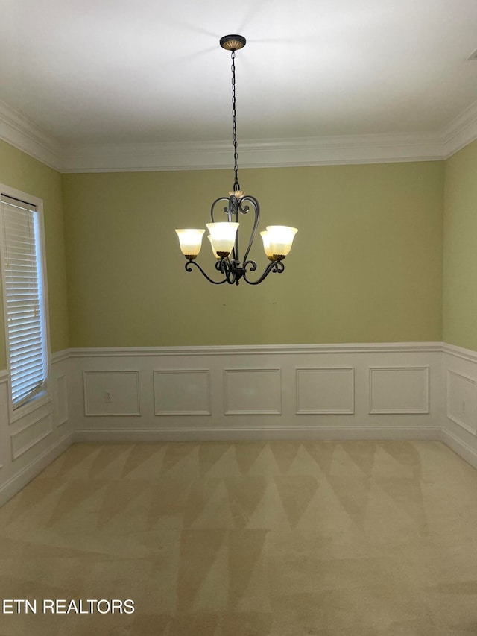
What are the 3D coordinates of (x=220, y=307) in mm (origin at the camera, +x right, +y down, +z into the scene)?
(-176, -101, 4488)

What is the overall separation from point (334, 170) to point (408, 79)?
1.35 metres

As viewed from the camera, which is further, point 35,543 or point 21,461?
point 21,461

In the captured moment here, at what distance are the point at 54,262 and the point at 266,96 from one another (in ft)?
7.80

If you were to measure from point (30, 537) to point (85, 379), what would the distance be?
73.0 inches

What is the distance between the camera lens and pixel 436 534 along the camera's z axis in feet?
9.31

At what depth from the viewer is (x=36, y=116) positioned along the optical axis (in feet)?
11.6

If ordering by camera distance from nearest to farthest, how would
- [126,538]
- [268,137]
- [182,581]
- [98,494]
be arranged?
[182,581], [126,538], [98,494], [268,137]

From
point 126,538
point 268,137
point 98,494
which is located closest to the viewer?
point 126,538

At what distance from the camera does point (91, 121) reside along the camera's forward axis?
3707mm

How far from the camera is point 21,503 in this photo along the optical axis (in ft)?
11.0

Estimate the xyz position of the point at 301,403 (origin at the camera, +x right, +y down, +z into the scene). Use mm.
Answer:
(612, 834, 4520)

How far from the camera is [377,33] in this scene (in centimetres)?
245

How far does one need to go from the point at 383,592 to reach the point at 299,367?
2.36m

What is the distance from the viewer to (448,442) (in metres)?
4.29

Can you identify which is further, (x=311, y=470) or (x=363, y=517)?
(x=311, y=470)

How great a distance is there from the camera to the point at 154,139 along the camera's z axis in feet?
13.7

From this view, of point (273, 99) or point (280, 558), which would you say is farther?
point (273, 99)

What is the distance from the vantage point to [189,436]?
457cm

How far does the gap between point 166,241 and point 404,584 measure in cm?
333

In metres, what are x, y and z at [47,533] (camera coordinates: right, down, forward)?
(-1.21, 1.36, 2.94)

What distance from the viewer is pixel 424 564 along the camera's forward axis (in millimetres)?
2537

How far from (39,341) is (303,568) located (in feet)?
9.08
